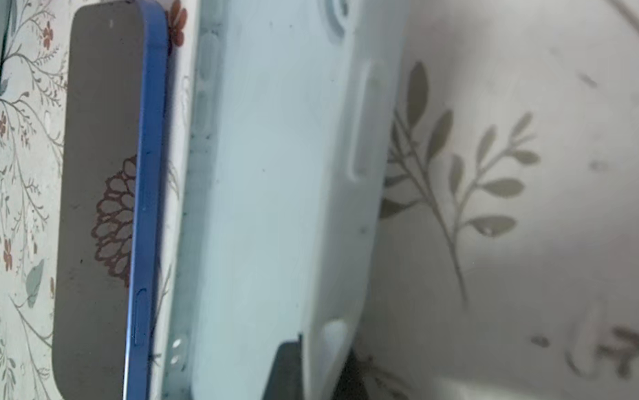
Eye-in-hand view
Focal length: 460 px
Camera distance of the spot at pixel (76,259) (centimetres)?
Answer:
18.9 centimetres.
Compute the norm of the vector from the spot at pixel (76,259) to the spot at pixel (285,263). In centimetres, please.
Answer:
12.0 centimetres.
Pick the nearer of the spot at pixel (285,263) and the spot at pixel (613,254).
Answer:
The spot at pixel (613,254).
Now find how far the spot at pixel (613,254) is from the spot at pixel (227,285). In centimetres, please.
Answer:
9.0 centimetres.
